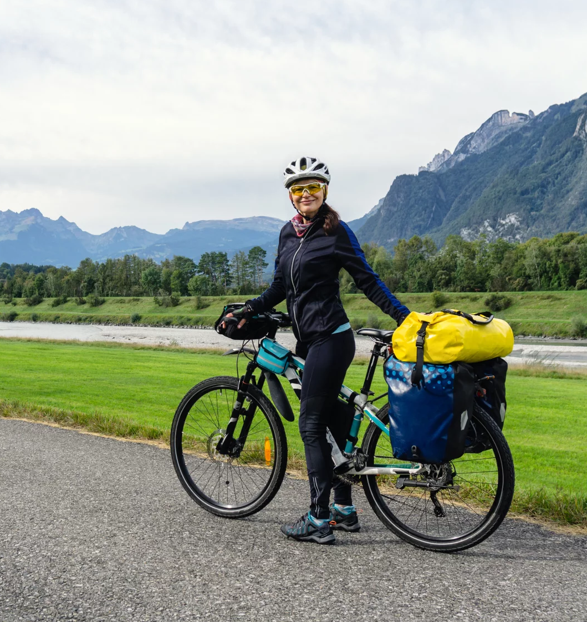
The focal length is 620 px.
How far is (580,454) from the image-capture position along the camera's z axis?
24.0 feet

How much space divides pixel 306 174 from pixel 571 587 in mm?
2734

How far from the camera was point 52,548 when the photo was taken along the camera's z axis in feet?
11.7

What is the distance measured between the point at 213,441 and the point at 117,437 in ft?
9.00

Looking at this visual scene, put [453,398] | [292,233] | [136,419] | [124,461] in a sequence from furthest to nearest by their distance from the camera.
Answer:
[136,419], [124,461], [292,233], [453,398]

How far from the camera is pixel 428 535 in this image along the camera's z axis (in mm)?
3762

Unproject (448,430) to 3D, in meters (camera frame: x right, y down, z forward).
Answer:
(0.85, 0.65, 3.43)

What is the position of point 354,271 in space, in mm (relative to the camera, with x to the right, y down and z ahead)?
(389, -250, 3958)

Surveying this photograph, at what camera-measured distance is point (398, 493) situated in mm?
4200

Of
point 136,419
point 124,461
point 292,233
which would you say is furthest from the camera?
point 136,419

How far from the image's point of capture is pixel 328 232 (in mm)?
3904

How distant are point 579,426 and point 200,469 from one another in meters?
7.30

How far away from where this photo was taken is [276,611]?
285cm

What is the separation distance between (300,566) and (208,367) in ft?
56.4

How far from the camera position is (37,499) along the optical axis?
14.7 ft

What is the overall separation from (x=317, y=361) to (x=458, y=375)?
35.1 inches

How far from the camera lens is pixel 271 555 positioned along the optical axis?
3569 mm

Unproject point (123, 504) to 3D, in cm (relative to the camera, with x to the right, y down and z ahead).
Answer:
(-120, 136, 438)

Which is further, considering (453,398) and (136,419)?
(136,419)

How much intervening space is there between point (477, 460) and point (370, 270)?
1.41 metres

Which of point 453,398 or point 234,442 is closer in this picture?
point 453,398

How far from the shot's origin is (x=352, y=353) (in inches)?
162

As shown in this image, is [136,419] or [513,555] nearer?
[513,555]
